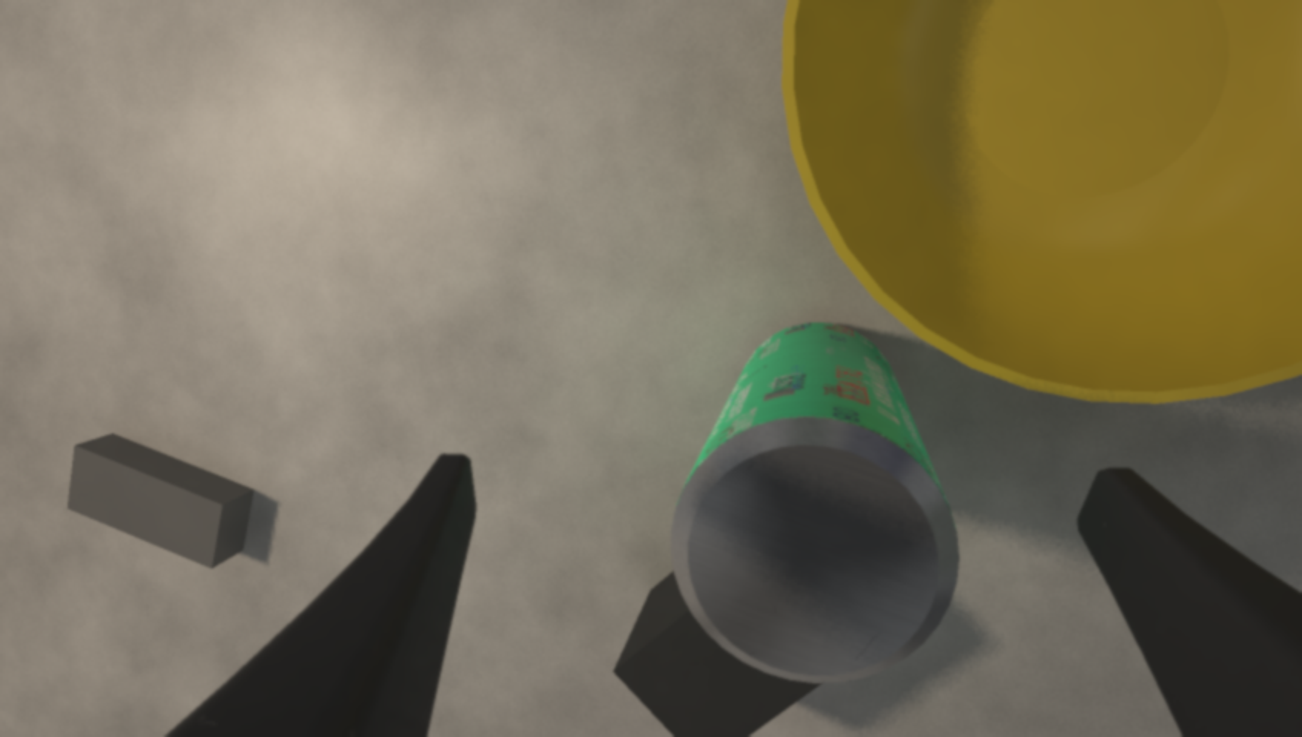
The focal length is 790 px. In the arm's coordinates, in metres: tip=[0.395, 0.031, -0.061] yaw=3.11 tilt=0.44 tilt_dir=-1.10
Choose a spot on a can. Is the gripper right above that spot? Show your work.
Can: at (816, 515)
Where the gripper would land: (787, 450)
Error right in the picture ≈ 0.005 m
Error up in the picture ≈ -0.011 m
Picture right, in the arm's axes = (cos(yaw), sin(yaw)) = (cos(3.11), sin(3.11)) = (-1.000, 0.032)
Picture up, in the arm's axes = (-sin(yaw), cos(yaw)) = (-0.032, -1.000)
Move = error right × picture right + error up × picture up = 0.005 × (-1.000, 0.032) + (-0.011) × (-0.032, -1.000) = (-0.005, 0.011) m
Goal = tip + move = (0.395, 0.031) + (-0.005, 0.011) = (0.390, 0.042) m
Length of the move = √((-0.005)² + 0.011²) = 0.012 m
Lined up (within 0.02 m)? 0.012 < 0.02, so yes
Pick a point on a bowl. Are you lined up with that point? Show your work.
Bowl: at (1064, 183)
Where the gripper would land: (787, 450)
Error right in the picture ≈ 0.074 m
Error up in the picture ≈ 0.052 m
Picture right, in the arm's axes = (cos(yaw), sin(yaw)) = (cos(3.11), sin(3.11)) = (-1.000, 0.032)
Picture up, in the arm's axes = (-sin(yaw), cos(yaw)) = (-0.032, -1.000)
Move = error right × picture right + error up × picture up = 0.074 × (-1.000, 0.032) + 0.052 × (-0.032, -1.000) = (-0.076, -0.050) m
Goal = tip + move = (0.395, 0.031) + (-0.076, -0.050) = (0.319, -0.019) m
Length of the move = √((-0.076)² + (-0.050)²) = 0.091 m
Lined up (within 0.02 m)? 0.091 ≥ 0.02, so no
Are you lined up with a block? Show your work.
Block: at (160, 499)
Where the gripper would land: (787, 450)
Error right in the picture ≈ -0.250 m
Error up in the picture ≈ -0.078 m
Picture right, in the arm's axes = (cos(yaw), sin(yaw)) = (cos(3.11), sin(3.11)) = (-1.000, 0.032)
Picture up, in the arm's axes = (-sin(yaw), cos(yaw)) = (-0.032, -1.000)
Move = error right × picture right + error up × picture up = -0.250 × (-1.000, 0.032) + (-0.078) × (-0.032, -1.000) = (0.252, 0.070) m
Goal = tip + move = (0.395, 0.031) + (0.252, 0.070) = (0.647, 0.101) m
Length of the move = √(0.252² + 0.070²) = 0.262 m
Lined up (within 0.02 m)? 0.262 ≥ 0.02, so no
